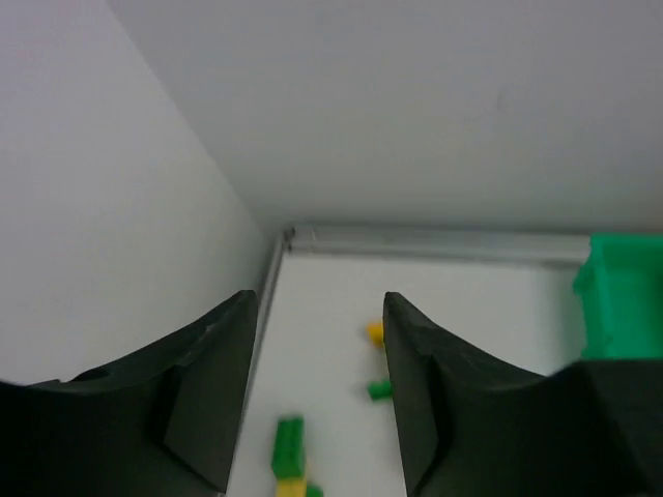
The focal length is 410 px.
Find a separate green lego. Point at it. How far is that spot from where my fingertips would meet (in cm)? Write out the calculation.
Where the fingertips would meet: at (318, 298), depth: about 14.9 cm
Separate green lego: at (288, 458), depth: about 45.2 cm
Forward = object depth - fingertip depth = 45.2 - 14.9 = 30.3 cm
Right of the fingertips: about -4.6 cm
Down from the fingertips: about 21.3 cm
Total distance = sqrt(forward^2 + right^2 + down^2) = sqrt(30.3^2 + (-4.6)^2 + 21.3^2) = 37.3 cm
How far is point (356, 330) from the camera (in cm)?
55.8
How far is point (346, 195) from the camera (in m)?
0.59
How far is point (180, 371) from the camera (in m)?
0.08
